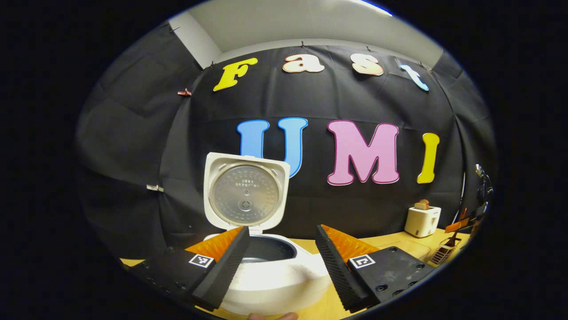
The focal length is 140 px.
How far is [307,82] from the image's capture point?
61.4 centimetres

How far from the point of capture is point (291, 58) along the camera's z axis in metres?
0.662

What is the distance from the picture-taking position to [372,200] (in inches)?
21.23

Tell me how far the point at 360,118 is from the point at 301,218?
0.581 metres

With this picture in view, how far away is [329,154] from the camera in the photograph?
566 millimetres

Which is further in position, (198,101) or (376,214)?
(198,101)

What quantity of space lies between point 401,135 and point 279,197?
62.4 cm

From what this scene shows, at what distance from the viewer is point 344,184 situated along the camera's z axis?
555 mm

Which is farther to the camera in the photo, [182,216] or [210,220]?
[182,216]

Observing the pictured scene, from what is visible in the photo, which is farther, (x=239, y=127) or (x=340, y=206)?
(x=239, y=127)

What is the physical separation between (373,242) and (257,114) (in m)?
0.933

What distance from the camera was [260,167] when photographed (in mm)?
374

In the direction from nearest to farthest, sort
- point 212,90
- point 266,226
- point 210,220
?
point 210,220 < point 266,226 < point 212,90

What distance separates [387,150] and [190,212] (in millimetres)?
1041

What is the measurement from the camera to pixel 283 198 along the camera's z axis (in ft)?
1.341

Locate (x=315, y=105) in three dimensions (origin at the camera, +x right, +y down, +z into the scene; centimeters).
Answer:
(14.6, -31.3, 59.1)

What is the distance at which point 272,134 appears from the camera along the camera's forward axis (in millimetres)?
623

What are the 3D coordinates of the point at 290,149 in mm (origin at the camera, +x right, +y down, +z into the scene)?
(30, -76, 598)

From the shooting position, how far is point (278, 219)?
40.6cm

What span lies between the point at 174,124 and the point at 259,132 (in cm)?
58.2

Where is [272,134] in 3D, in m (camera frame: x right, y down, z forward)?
(-0.050, -0.156, 0.623)

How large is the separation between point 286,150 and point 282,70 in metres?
0.554

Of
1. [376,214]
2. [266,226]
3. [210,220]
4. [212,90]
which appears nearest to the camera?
[210,220]
